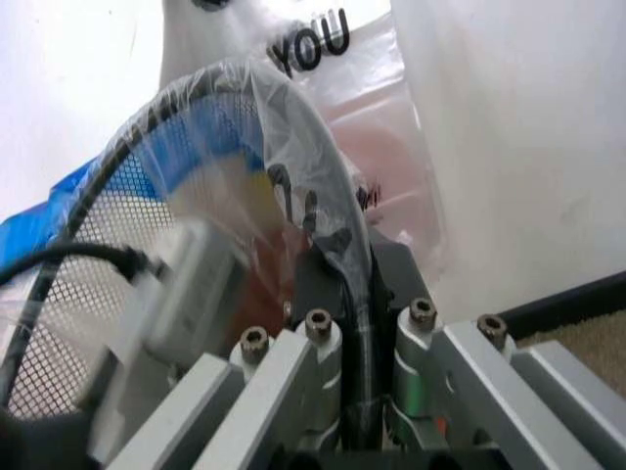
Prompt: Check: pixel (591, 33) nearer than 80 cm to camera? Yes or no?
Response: yes

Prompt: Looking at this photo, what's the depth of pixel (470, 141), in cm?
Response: 37.9 cm

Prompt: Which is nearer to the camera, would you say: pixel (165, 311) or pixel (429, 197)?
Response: pixel (165, 311)

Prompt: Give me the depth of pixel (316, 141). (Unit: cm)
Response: 11.2 cm

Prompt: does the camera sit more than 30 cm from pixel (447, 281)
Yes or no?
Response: yes

